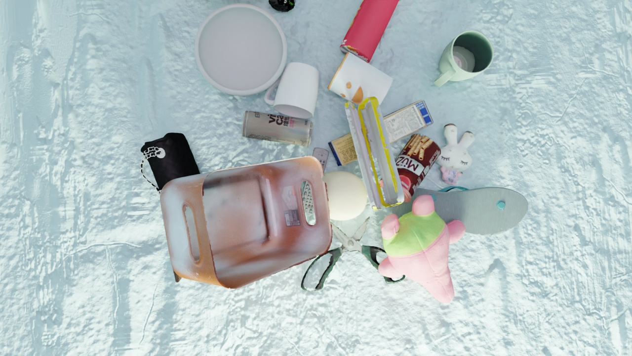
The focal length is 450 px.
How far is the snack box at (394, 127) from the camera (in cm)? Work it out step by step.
Opposite edges: (333, 155), (429, 111)
True size across the view: about 21.2 cm
Apparent size = sqrt((429 - 333)^2 + (155 - 111)^2) = 106 px
Depth = focal length * true size / apparent size = 450 * 21.2 / 106 = 90.0 cm
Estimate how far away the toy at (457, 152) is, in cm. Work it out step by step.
Opposite edges: (456, 125), (444, 181)
True size across the view: about 11.8 cm
Apparent size = sqrt((456 - 444)^2 + (181 - 125)^2) = 57 px
Depth = focal length * true size / apparent size = 450 * 11.8 / 57 = 93.2 cm
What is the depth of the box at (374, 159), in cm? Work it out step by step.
Opposite edges: (361, 101), (389, 207)
True size across the view: about 20.2 cm
Apparent size = sqrt((389 - 361)^2 + (207 - 101)^2) = 110 px
Depth = focal length * true size / apparent size = 450 * 20.2 / 110 = 82.6 cm
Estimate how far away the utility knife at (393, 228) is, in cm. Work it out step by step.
Opposite edges: (381, 230), (464, 232)
True size across the view: about 17.2 cm
Apparent size = sqrt((464 - 381)^2 + (232 - 230)^2) = 83 px
Depth = focal length * true size / apparent size = 450 * 17.2 / 83 = 93.3 cm
